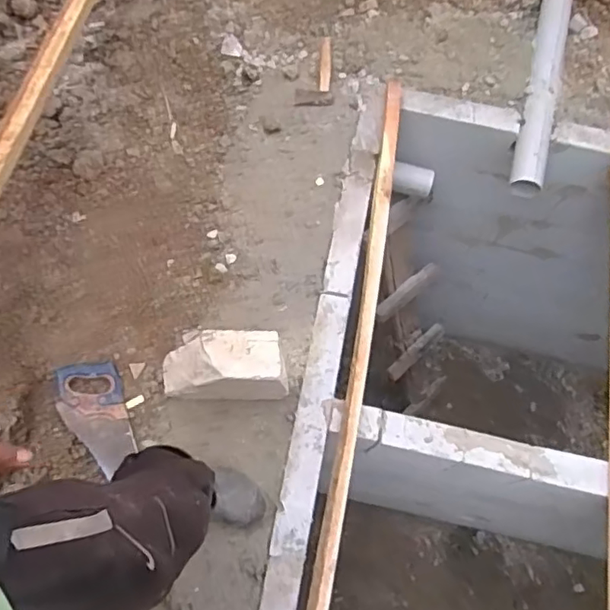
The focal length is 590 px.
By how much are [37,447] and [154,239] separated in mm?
518

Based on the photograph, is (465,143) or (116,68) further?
(465,143)

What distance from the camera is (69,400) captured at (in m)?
1.22

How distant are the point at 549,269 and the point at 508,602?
1.39m

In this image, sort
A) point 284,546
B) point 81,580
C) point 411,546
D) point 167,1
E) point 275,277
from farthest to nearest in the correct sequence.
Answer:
point 411,546 → point 167,1 → point 275,277 → point 284,546 → point 81,580

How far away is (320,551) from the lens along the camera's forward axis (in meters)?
1.12

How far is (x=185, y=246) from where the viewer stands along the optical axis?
1.40m

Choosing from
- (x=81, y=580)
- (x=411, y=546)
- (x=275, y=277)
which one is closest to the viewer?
(x=81, y=580)

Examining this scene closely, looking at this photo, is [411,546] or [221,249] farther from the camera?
[411,546]

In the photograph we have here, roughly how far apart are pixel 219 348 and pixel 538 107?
1103 millimetres

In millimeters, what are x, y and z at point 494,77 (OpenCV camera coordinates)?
(527, -636, 1639)

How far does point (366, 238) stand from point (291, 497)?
621 millimetres

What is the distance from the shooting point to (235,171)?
4.850 ft

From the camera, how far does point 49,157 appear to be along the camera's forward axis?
4.442 feet

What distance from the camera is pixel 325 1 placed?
1.68 m

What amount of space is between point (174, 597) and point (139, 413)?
0.38 meters

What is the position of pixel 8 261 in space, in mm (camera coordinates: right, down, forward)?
(-639, -94, 1266)

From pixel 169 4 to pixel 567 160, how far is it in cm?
115.3

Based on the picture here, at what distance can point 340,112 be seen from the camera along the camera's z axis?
5.126ft

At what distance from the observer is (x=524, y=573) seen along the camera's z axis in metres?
2.44

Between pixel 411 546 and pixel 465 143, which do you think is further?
pixel 411 546

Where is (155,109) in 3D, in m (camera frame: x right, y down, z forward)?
(-0.374, -0.491, 1.470)

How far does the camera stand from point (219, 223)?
142.0 centimetres
